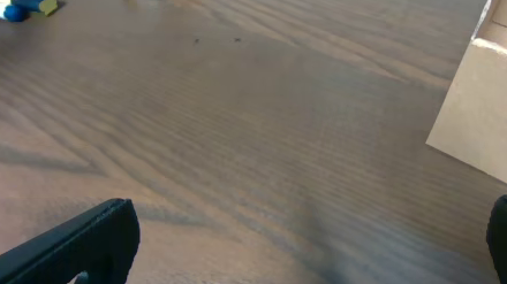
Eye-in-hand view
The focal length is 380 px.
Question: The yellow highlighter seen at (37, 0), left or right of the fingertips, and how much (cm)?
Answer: For the yellow highlighter seen at (37, 0): 26.6 centimeters left.

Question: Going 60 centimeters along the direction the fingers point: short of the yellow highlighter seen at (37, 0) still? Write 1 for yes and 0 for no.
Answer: 0

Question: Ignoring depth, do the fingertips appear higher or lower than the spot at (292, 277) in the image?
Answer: In the image, the fingertips appear higher than the spot at (292, 277).

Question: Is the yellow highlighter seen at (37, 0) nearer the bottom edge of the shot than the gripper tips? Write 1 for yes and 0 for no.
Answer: 0.

